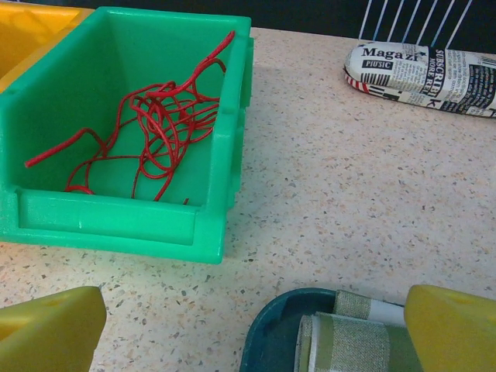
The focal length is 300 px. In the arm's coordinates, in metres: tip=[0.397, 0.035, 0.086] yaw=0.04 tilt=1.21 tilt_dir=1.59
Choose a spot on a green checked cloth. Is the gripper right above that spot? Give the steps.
Green checked cloth: at (349, 344)
Going straight down, the gripper lands at: (246, 355)
Offset right in the image ~ 0.045 m
Offset up in the image ~ 0.003 m
Image right, in the arm's axes = (cos(yaw), sin(yaw)) = (cos(0.04), sin(0.04)) = (0.999, 0.040)
Image up, in the arm's axes = (-sin(yaw), cos(yaw)) = (-0.040, 0.999)
Move = offset right * image right + offset up * image up = 0.045 * (0.999, 0.040) + 0.003 * (-0.040, 0.999) = (0.045, 0.005) m
Goal = tip + move = (0.397, 0.035) + (0.045, 0.005) = (0.442, 0.040) m
Length of the move = sqrt(0.045**2 + 0.005**2) = 0.045 m
Lined up (within 0.02 m)? 0.045 >= 0.02, so no
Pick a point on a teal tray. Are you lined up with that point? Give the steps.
Teal tray: at (283, 341)
Going straight down, the gripper lands at: (246, 355)
Offset right in the image ~ 0.018 m
Offset up in the image ~ 0.009 m
Image right, in the arm's axes = (cos(yaw), sin(yaw)) = (cos(0.04), sin(0.04)) = (0.999, 0.040)
Image up, in the arm's axes = (-sin(yaw), cos(yaw)) = (-0.040, 0.999)
Move = offset right * image right + offset up * image up = 0.018 * (0.999, 0.040) + 0.009 * (-0.040, 0.999) = (0.018, 0.010) m
Goal = tip + move = (0.397, 0.035) + (0.018, 0.010) = (0.415, 0.045) m
Length of the move = sqrt(0.018**2 + 0.010**2) = 0.021 m
Lined up (within 0.02 m)? 0.021 >= 0.02, so no
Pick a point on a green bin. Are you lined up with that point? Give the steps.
Green bin: at (117, 221)
Going straight down, the gripper lands at: (246, 355)
Offset right in the image ~ -0.067 m
Offset up in the image ~ 0.054 m
Image right, in the arm's axes = (cos(yaw), sin(yaw)) = (cos(0.04), sin(0.04)) = (0.999, 0.040)
Image up, in the arm's axes = (-sin(yaw), cos(yaw)) = (-0.040, 0.999)
Move = offset right * image right + offset up * image up = -0.067 * (0.999, 0.040) + 0.054 * (-0.040, 0.999) = (-0.069, 0.051) m
Goal = tip + move = (0.397, 0.035) + (-0.069, 0.051) = (0.328, 0.086) m
Length of the move = sqrt((-0.069)**2 + 0.051**2) = 0.086 m
Lined up (within 0.02 m)? 0.086 >= 0.02, so no
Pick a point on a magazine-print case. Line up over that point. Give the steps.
Magazine-print case: at (426, 70)
Going straight down, the gripper lands at: (246, 355)
Offset right in the image ~ 0.164 m
Offset up in the image ~ 0.234 m
Image right, in the arm's axes = (cos(yaw), sin(yaw)) = (cos(0.04), sin(0.04)) = (0.999, 0.040)
Image up, in the arm's axes = (-sin(yaw), cos(yaw)) = (-0.040, 0.999)
Move = offset right * image right + offset up * image up = 0.164 * (0.999, 0.040) + 0.234 * (-0.040, 0.999) = (0.154, 0.240) m
Goal = tip + move = (0.397, 0.035) + (0.154, 0.240) = (0.551, 0.275) m
Length of the move = sqrt(0.154**2 + 0.240**2) = 0.285 m
Lined up to begin with (within 0.02 m)? 0.285 >= 0.02, so no
